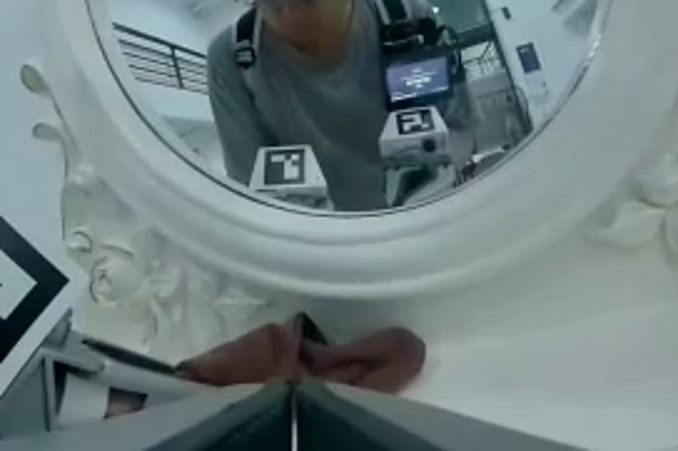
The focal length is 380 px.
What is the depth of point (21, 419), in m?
0.115
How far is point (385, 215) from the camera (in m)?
0.235
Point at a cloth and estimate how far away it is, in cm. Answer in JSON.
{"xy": [277, 352], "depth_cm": 21.8}
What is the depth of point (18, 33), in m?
0.384
